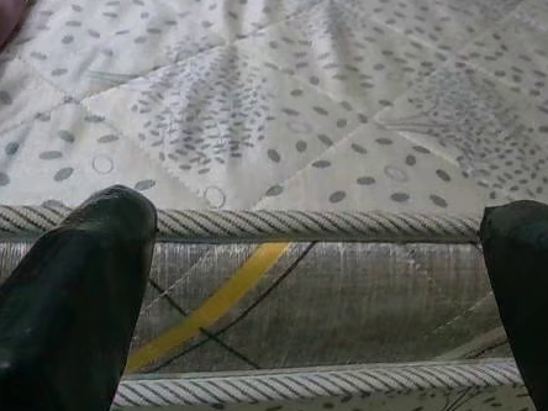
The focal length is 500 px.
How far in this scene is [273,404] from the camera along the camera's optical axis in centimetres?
24.2

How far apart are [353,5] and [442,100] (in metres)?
0.114

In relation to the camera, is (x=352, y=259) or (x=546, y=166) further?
(x=546, y=166)

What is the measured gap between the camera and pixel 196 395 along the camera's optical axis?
0.220 meters

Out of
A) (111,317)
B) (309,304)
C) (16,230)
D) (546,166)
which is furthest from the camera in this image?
(546,166)

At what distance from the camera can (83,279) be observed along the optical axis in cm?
6.8

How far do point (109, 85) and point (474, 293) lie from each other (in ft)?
0.638

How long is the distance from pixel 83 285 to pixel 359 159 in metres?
0.186

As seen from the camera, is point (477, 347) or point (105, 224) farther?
point (477, 347)

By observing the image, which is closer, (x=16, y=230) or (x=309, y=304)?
(x=16, y=230)

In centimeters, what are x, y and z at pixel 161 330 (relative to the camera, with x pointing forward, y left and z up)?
(19.8, 4.4, -4.8)

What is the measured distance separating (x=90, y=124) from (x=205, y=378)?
122mm

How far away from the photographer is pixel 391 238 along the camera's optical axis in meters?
0.208

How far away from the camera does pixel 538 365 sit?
0.081m

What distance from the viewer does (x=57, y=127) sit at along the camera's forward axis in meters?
0.220

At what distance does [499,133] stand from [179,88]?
17.2 cm

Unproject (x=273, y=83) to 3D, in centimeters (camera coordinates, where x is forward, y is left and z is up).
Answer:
(27.1, 0.0, 6.6)

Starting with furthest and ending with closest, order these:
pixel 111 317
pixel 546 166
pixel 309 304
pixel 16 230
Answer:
pixel 546 166, pixel 309 304, pixel 16 230, pixel 111 317

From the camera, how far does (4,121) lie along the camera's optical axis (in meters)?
0.216

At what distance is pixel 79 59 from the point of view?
257mm

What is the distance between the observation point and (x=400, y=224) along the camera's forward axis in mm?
210

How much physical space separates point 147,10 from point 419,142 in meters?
0.179

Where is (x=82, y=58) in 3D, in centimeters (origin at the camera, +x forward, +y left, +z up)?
(25.8, 9.9, 7.6)
